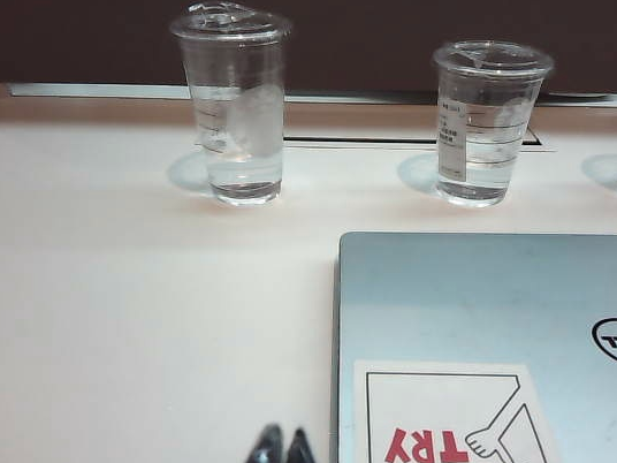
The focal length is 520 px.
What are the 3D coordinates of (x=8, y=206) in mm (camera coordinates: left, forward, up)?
(260, 472, 21)

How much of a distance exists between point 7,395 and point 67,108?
49.7cm

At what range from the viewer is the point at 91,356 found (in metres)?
0.314

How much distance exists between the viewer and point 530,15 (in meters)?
0.620

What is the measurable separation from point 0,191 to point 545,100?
2.125 feet

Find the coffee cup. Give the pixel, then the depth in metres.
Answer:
(488,120), 0.409 metres

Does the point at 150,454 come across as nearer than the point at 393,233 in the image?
Yes

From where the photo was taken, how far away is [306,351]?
0.312 m

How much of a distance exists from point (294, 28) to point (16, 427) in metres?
0.536

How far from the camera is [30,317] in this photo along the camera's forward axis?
34.5 cm

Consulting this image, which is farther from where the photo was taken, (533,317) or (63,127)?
(63,127)

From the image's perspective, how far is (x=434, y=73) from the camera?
672mm

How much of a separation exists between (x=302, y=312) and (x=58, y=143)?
400mm

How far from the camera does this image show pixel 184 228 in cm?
43.6

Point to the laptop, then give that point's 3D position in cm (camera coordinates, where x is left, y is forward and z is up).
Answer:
[513,304], at (-12.5, 31.3, -4.5)

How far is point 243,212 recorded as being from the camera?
45.8 centimetres

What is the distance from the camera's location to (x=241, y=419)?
272 millimetres

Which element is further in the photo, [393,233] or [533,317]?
[393,233]

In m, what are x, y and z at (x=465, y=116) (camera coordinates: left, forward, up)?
(-0.126, 0.415, 0.092)
